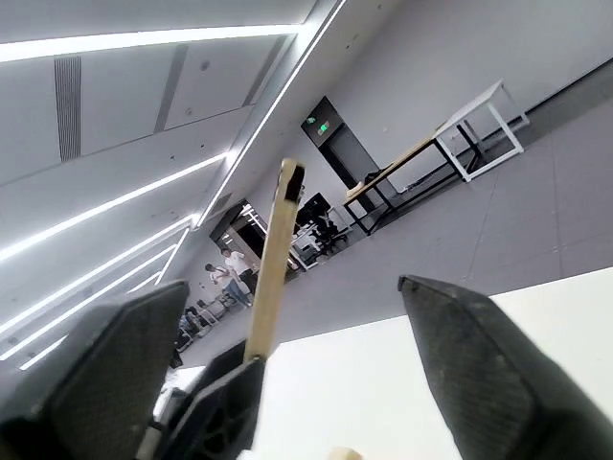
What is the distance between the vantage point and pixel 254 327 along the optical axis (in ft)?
0.494

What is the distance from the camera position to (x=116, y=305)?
0.072m

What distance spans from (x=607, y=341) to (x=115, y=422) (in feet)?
1.241

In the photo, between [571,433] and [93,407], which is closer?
[571,433]

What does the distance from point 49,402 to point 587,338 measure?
1.297 feet

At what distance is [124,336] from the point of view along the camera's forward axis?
0.230 ft

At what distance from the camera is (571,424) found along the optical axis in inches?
1.52

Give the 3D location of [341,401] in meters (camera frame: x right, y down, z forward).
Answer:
(0.061, 0.241, 0.470)

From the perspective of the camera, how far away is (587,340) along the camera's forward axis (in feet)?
0.903

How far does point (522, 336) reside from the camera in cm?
5.3

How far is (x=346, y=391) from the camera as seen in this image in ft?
1.571

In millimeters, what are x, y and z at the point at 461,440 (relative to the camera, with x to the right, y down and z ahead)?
(36, 43, 66)

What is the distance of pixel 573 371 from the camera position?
263 millimetres

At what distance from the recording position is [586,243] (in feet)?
4.311

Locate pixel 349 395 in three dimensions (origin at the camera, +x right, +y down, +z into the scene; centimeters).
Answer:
(7.3, 23.0, 46.8)

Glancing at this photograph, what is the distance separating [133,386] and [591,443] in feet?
0.293

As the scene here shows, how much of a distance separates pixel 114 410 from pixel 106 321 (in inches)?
0.85

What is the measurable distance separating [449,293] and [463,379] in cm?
1.9

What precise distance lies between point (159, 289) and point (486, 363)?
83 millimetres
